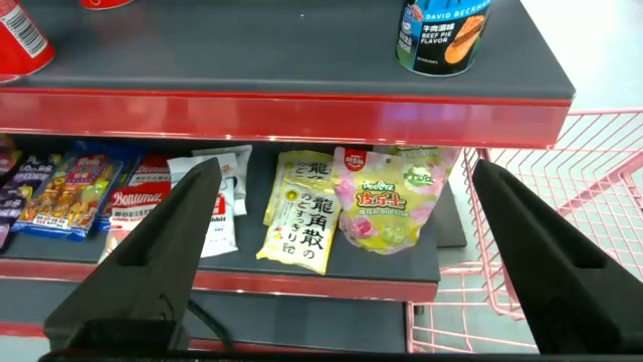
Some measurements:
The 3D distance between the dark green can at x=442, y=35 and the spot at pixel x=372, y=164 comes to 11.5 in.
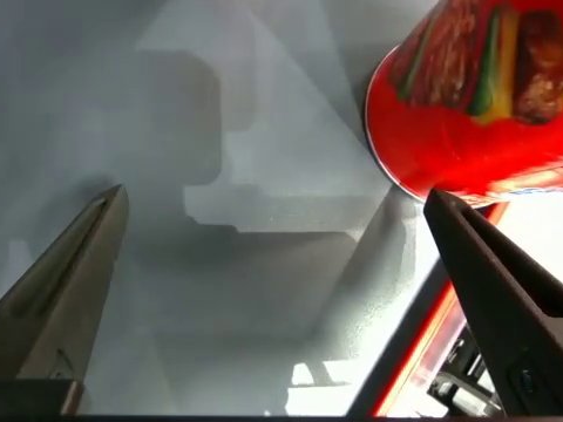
The 3D distance between the spot at pixel x=483, y=273 and the red can at x=496, y=95 comes to 1.7 in.
